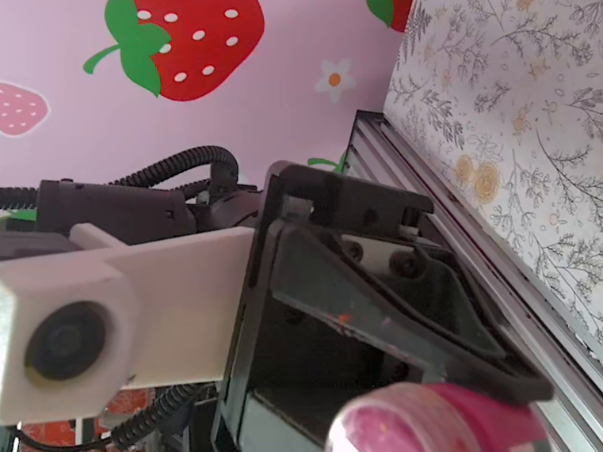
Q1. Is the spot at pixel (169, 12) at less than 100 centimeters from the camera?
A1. yes

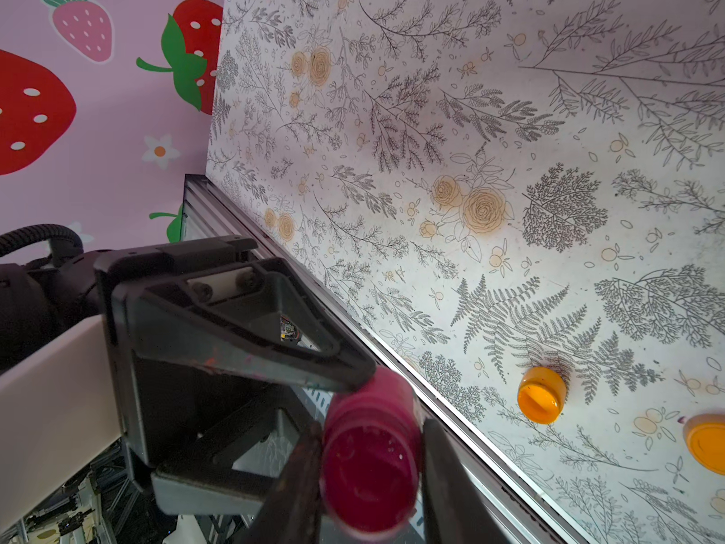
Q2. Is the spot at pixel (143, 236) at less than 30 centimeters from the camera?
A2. no

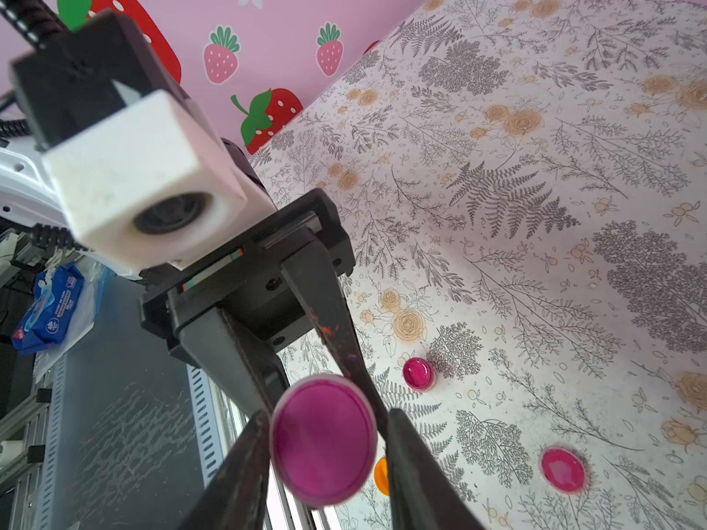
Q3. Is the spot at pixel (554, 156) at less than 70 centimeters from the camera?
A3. yes

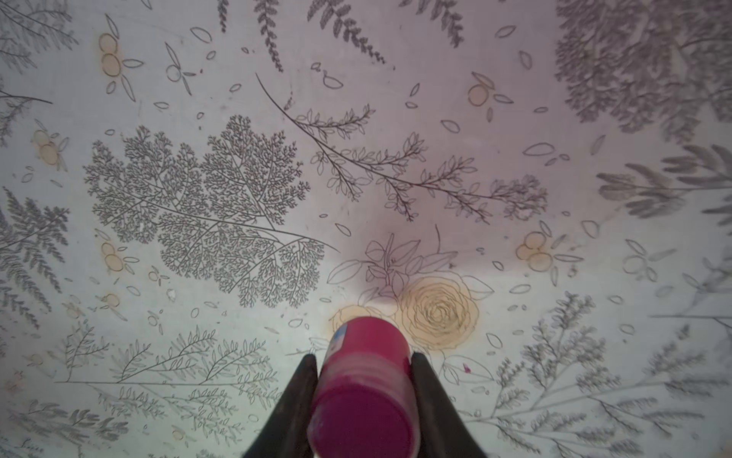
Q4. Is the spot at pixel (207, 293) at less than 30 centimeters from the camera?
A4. yes

